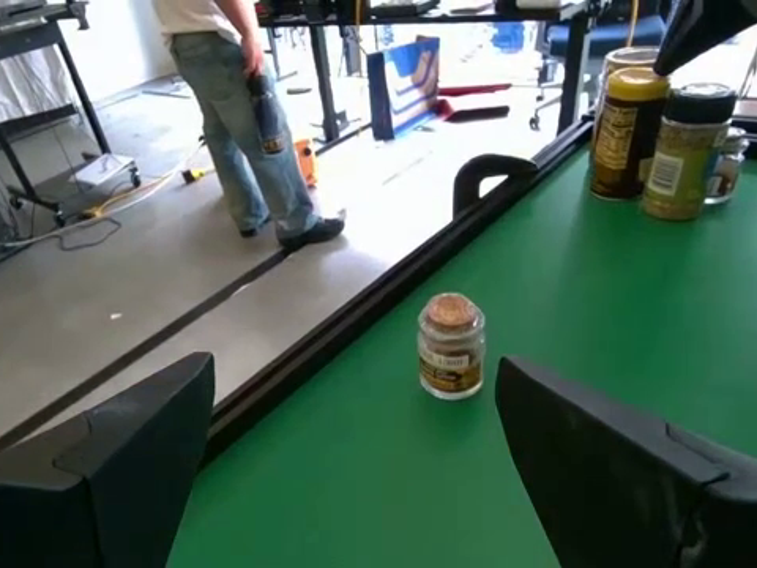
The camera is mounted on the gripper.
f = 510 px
| sideways and up-down end effector shift to the lid located at [704, 101] | right: 29.0 cm and up: 5.8 cm |
| the small tan-lidded jar located at [451, 321] side-to-side offset from the fingertips | right: 7.1 cm |
| the yellow-lidded spice jar located at [637, 87] from gripper fingertips | 45.0 cm |
